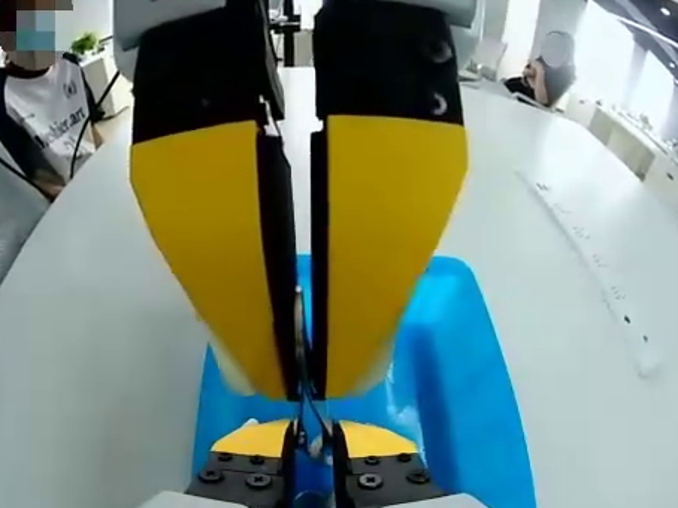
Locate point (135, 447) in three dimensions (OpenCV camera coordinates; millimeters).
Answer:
(-104, 97, 114)

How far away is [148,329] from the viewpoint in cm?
16.4

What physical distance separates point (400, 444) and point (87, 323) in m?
0.204

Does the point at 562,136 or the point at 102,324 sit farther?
the point at 562,136

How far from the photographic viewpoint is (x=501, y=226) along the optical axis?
0.269 m

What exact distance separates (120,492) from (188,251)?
6.04 inches

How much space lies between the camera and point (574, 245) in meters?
0.267

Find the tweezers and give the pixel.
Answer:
(308,416)

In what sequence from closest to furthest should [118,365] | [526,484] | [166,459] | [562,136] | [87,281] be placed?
[526,484]
[166,459]
[118,365]
[87,281]
[562,136]

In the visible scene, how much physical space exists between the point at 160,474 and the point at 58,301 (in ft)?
0.515

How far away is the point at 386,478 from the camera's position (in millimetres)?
66

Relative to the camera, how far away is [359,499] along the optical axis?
0.057 m

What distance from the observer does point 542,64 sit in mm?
1394

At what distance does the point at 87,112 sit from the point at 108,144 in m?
0.466

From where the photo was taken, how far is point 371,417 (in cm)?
14.2

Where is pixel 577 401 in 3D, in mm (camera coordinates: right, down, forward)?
(164, 93, 151)

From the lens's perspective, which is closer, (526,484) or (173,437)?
(526,484)

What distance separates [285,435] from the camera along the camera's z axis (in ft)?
0.287
